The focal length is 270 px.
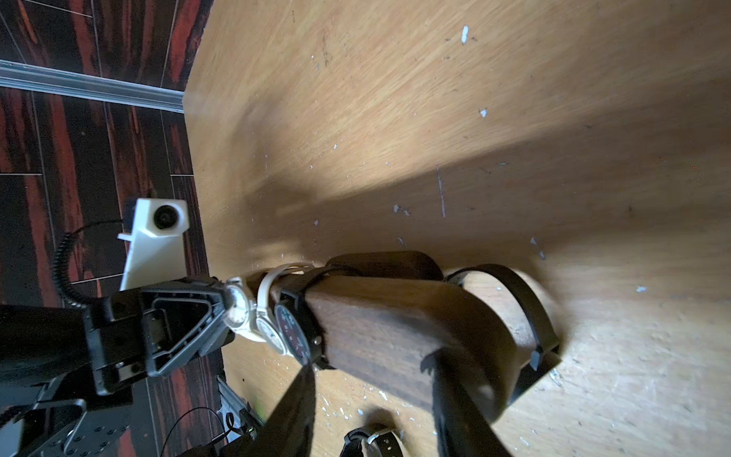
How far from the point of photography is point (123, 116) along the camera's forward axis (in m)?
0.678

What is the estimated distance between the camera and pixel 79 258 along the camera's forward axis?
60.3 centimetres

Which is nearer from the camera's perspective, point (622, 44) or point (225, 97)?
point (622, 44)

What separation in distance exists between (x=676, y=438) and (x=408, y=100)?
0.208m

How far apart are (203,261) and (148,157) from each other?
28.7 centimetres

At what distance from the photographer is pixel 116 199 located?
65.3 cm

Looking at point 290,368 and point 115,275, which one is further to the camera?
point 115,275

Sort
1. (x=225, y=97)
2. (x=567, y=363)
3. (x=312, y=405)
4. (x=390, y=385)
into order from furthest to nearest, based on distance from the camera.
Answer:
(x=225, y=97)
(x=567, y=363)
(x=390, y=385)
(x=312, y=405)

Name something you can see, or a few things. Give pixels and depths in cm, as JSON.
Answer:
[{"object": "stand", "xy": [394, 327], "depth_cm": 10.2}, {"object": "white watch", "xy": [238, 309], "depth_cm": 20.2}, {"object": "dark-faced watch", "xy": [295, 336], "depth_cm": 14.9}, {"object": "loose black watch", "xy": [372, 447], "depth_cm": 23.4}]

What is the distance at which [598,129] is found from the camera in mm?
117

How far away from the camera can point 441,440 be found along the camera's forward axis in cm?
6.3

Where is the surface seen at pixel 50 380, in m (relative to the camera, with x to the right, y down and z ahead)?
(-0.261, 0.117, 0.225)

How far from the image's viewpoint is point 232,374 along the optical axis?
64.8 centimetres

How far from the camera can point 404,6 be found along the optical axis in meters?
0.181

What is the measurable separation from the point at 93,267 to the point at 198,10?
56.9cm

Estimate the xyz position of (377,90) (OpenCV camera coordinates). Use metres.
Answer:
(0.010, -0.101, 0.208)

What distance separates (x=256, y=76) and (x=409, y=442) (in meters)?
0.431

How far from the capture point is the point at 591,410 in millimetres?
132
